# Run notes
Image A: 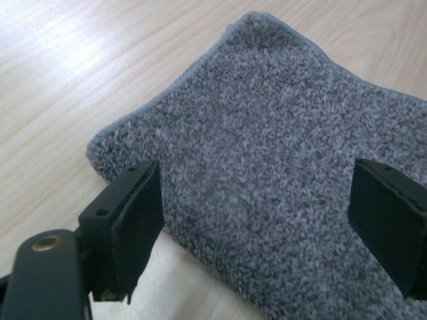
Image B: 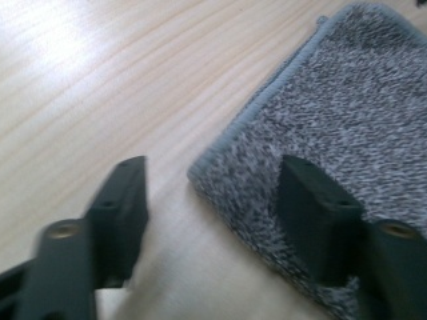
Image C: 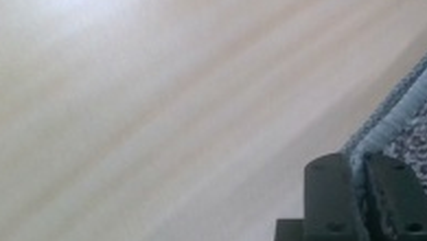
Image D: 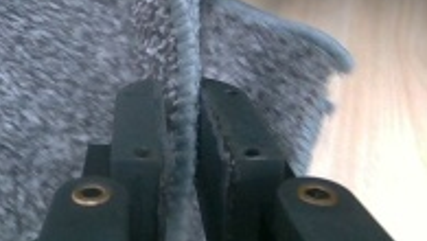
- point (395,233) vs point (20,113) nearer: point (20,113)
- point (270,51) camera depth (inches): 6.8
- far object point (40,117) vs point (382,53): point (382,53)
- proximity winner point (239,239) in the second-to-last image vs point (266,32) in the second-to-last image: point (239,239) in the second-to-last image
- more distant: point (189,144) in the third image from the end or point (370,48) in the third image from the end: point (370,48) in the third image from the end
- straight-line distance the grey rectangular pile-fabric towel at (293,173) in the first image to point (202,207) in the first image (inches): 1.9
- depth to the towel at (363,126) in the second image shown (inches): 5.5
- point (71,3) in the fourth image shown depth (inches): 6.2
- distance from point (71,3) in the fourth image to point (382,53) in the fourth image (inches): 5.1
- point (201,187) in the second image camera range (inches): 4.6
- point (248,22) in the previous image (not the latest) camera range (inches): 7.4
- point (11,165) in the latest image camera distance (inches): 5.1
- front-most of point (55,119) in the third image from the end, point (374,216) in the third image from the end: point (374,216) in the third image from the end
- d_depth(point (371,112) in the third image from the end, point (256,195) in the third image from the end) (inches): 1.7
